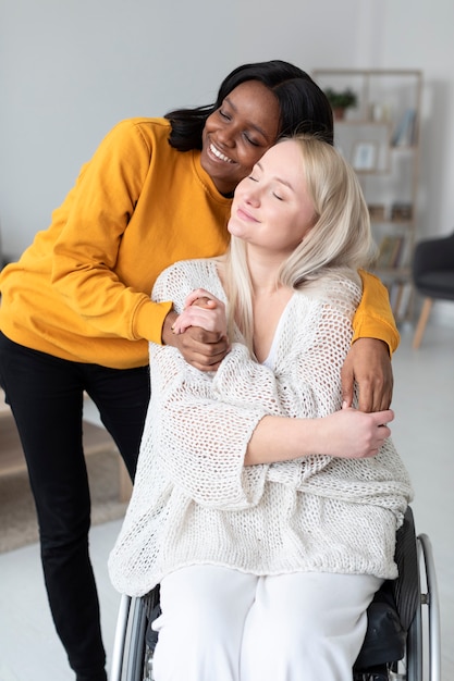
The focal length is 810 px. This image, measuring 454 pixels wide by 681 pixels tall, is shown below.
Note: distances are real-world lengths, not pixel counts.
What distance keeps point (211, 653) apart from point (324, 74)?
16.4 ft

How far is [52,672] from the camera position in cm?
180

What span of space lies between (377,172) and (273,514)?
4445mm

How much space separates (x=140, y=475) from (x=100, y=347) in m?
0.27

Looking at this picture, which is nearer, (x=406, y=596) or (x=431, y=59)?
(x=406, y=596)

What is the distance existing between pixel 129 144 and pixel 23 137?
118 inches

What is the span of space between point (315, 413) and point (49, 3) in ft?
11.7

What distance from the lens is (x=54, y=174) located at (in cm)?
430

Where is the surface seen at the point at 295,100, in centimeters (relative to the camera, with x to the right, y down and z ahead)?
(11, -39, 131)

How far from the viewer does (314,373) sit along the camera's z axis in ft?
3.94

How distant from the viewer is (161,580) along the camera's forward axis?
1133 millimetres

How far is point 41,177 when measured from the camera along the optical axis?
4246 mm

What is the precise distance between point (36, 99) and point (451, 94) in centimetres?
276

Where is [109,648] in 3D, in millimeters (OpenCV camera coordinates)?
(-272, 713, 1874)

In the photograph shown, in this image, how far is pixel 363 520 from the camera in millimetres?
1164

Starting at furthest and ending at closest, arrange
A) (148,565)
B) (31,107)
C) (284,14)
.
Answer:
(284,14)
(31,107)
(148,565)

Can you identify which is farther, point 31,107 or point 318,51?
point 318,51

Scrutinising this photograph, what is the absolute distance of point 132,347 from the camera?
143 centimetres

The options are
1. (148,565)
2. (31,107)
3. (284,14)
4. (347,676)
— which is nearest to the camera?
(347,676)

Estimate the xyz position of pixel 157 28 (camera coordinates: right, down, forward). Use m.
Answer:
(-0.39, -1.73, 4.50)

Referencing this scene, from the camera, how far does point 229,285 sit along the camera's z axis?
134 centimetres

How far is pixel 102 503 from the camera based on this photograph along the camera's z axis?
265 cm
